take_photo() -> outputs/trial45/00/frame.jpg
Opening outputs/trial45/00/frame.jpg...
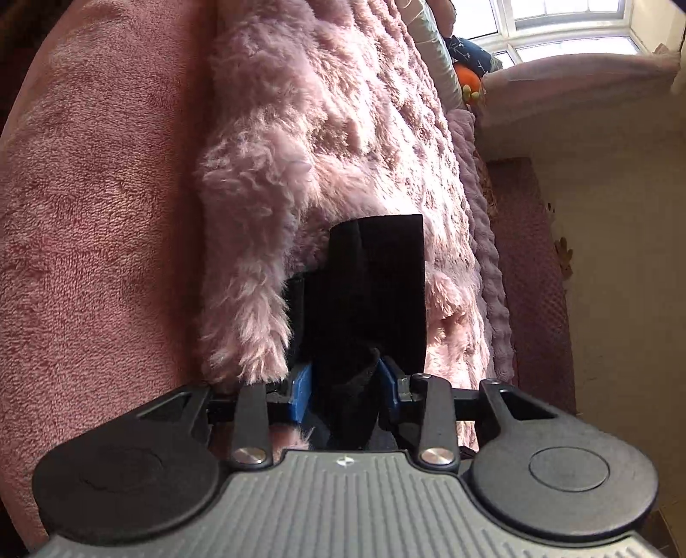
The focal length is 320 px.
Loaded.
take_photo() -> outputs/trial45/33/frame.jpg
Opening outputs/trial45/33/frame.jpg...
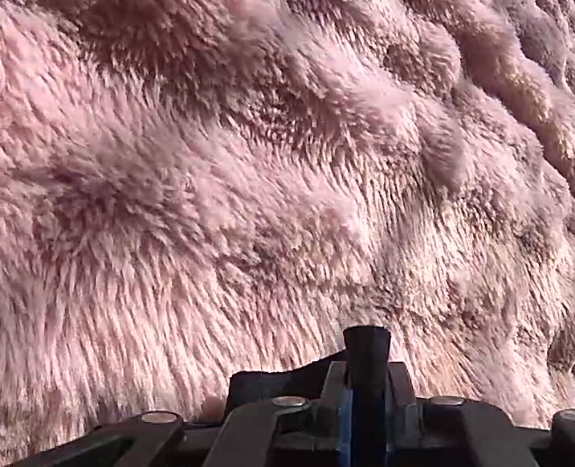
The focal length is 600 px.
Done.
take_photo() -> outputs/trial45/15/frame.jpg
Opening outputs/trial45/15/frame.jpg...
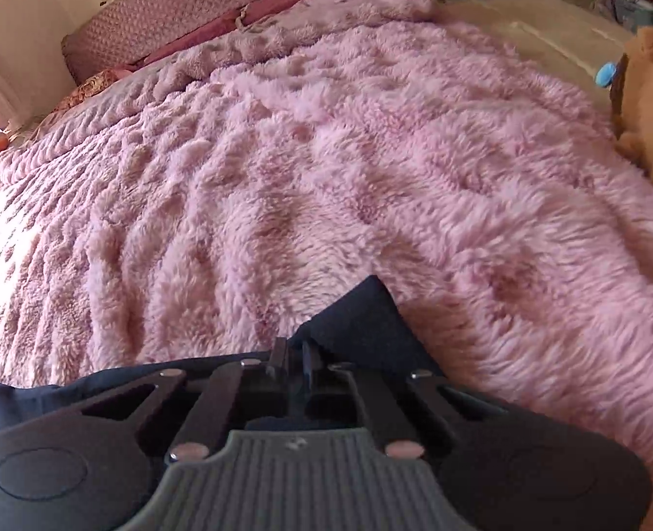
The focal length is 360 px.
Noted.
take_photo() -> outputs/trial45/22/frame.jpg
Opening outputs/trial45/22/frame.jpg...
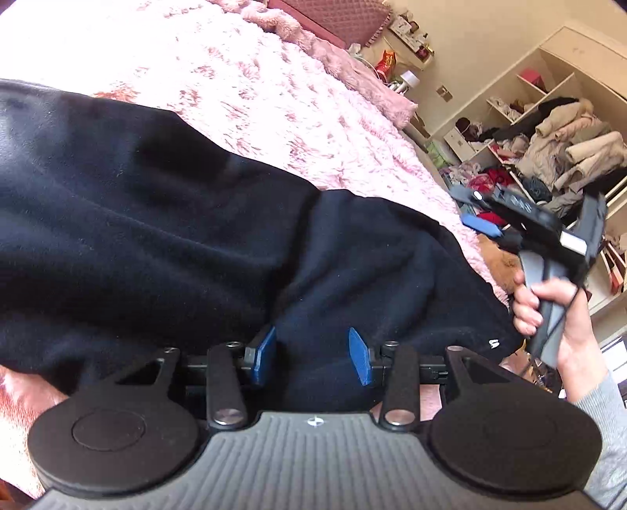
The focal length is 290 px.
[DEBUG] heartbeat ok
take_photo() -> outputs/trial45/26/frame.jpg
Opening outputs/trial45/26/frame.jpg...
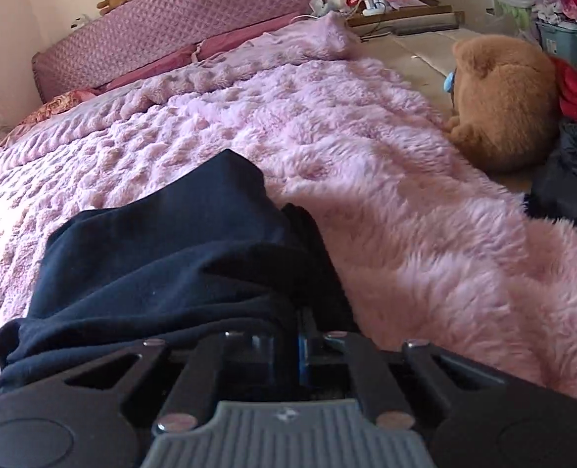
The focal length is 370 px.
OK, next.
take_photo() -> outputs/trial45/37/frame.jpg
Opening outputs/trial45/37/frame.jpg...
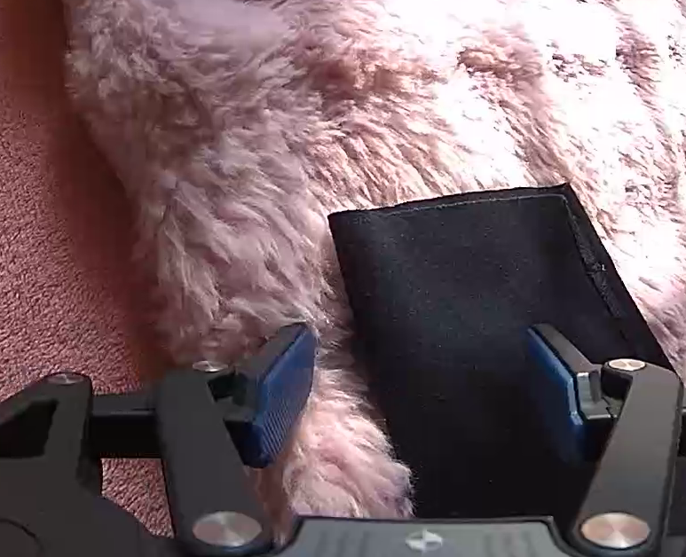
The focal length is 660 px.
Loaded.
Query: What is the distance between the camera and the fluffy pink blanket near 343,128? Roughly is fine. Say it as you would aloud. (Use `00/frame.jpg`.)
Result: eighteen centimetres
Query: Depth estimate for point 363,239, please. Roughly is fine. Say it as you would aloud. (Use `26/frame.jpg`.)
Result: twenty-three centimetres
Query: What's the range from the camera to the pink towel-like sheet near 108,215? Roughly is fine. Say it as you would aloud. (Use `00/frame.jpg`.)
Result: nine centimetres
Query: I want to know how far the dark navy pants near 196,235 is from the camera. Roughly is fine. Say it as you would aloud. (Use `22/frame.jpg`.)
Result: fifteen centimetres
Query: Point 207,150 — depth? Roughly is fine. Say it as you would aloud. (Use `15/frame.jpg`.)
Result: thirty-nine centimetres
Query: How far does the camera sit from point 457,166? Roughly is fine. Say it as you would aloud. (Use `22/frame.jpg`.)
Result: two hundred eighteen centimetres
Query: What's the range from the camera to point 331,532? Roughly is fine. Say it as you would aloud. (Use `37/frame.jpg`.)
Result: seven centimetres
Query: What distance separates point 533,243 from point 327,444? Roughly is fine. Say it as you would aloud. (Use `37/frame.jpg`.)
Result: ten centimetres
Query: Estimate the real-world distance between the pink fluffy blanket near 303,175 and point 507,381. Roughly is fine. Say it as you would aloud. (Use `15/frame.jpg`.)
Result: twenty-one centimetres
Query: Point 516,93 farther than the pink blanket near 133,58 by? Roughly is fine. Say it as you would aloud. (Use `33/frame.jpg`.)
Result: twenty-four centimetres
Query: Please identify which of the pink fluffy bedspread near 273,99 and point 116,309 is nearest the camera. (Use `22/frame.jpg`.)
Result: point 116,309
